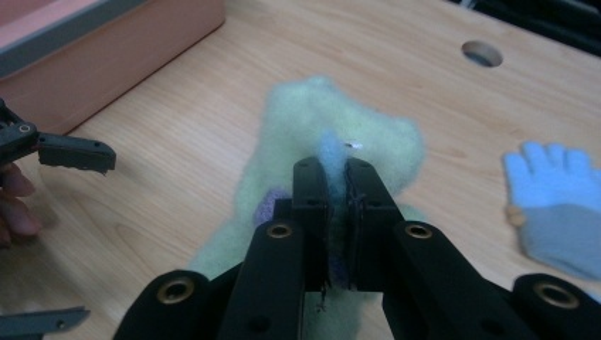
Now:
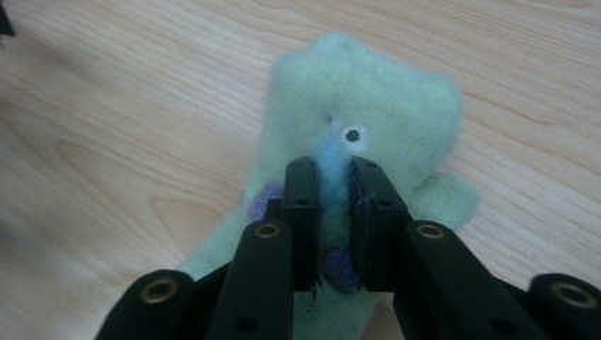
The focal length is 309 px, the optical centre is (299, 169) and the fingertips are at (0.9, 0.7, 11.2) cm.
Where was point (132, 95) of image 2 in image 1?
[168, 196]
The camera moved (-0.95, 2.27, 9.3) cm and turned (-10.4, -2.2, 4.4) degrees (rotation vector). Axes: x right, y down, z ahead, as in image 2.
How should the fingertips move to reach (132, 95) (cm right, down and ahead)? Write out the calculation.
In image 1: (168, 196)
Lens distortion: small
Corrected for the turn = (168, 196) rotated by (10.4, 2.2, -4.4) degrees = (182, 149)
Disparity in y = 149 − 95 = 54 px
Pixels from centre = 149 − 169 = -20 px
Depth = (focal length × move down − pixels from centre × move ahead) ÷ disparity = (309 × 2.27 − (-20) × 9.3) ÷ 54 = (701.43 − (-186)) ÷ 54 = 887.43 ÷ 54 = 16.4 cm
Right of the camera ≈ -9.0 cm
Down from the camera ≈ -4.0 cm
Offset = (right, down, depth) − fingertips = (-9.0, -4.0, 16.4) − (0.9, 0.7, 11.2) = (-9.9, -4.7, 5.2) cm
Between the fingers? no
